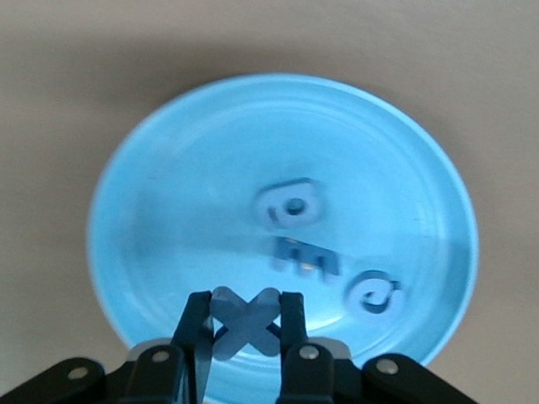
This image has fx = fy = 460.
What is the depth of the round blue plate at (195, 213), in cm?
22.7
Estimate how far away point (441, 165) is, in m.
0.217
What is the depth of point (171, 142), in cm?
23.3
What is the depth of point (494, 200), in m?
0.243
